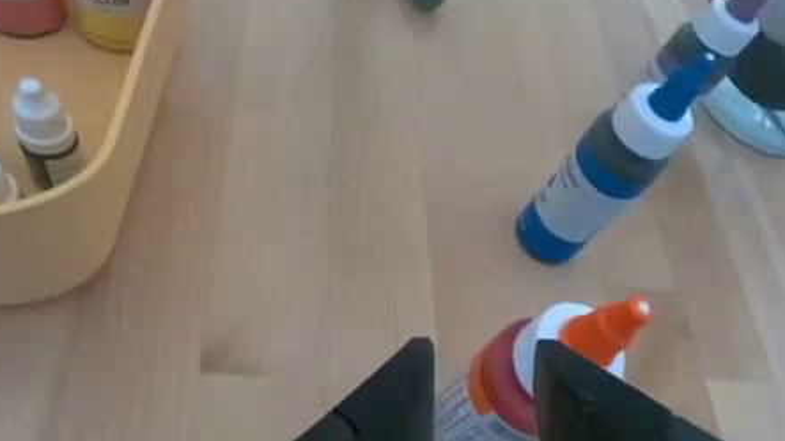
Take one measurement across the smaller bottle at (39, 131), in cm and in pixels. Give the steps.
Physical size ≈ 1.9 cm
Endpoints: (17, 141), (69, 119)
Apparent size = √((69 − 17)² + (141 − 119)²) = 56 px
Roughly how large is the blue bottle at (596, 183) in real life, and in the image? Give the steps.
Physical size ≈ 11.2 cm
Endpoints: (535, 257), (703, 56)
Apparent size = √((703 − 535)² + (257 − 56)²) = 262 px
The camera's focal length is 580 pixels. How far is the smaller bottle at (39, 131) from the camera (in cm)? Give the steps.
Depth = focal length × physical size ÷ apparent size = 580 × 1.9 ÷ 56 = 19.7 cm
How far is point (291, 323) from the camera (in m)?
0.22
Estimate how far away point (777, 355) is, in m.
0.31
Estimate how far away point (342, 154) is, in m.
0.28
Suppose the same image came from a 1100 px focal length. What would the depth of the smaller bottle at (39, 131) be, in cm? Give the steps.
Depth = focal length × physical size ÷ apparent size = 1100 × 1.9 ÷ 56 = 37.3 cm
